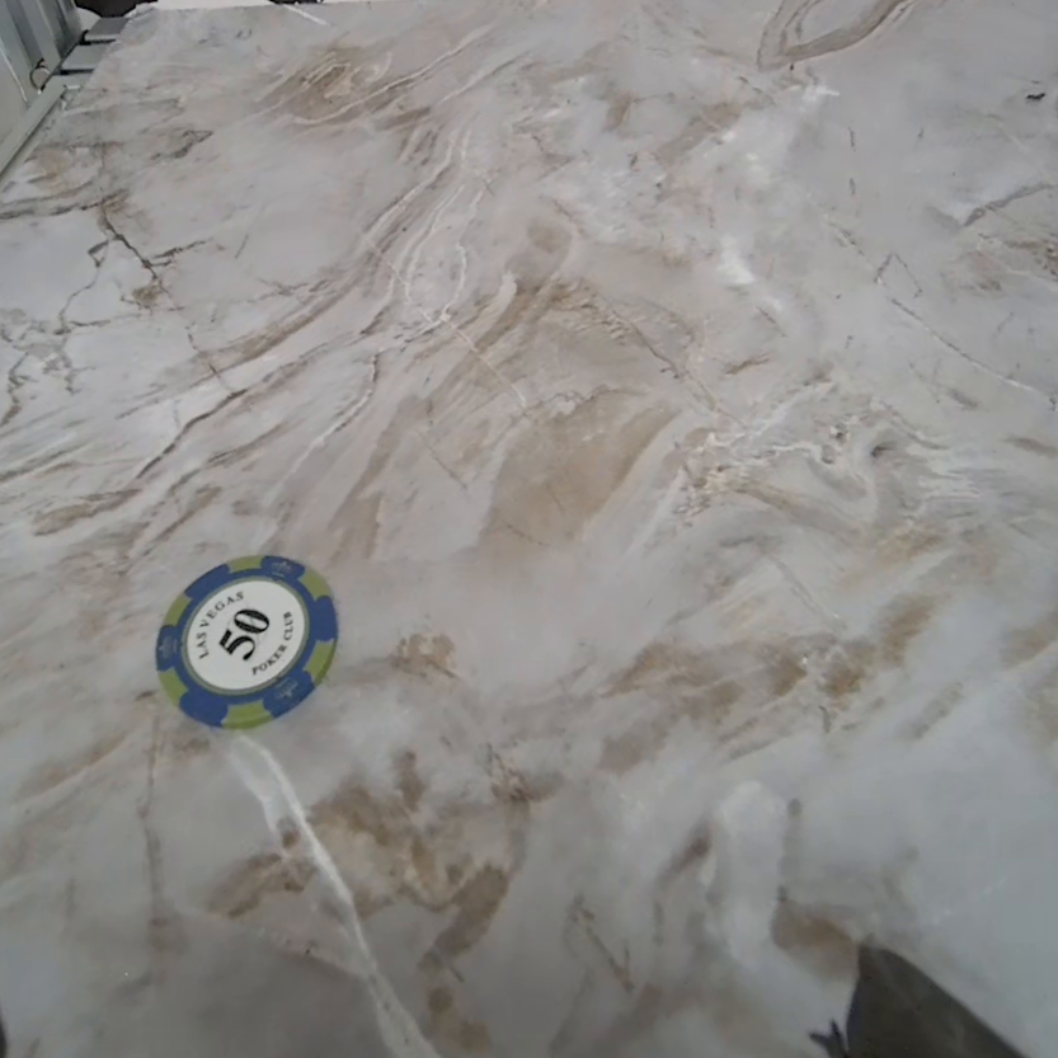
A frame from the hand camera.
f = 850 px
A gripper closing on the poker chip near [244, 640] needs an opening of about 4.0 cm.
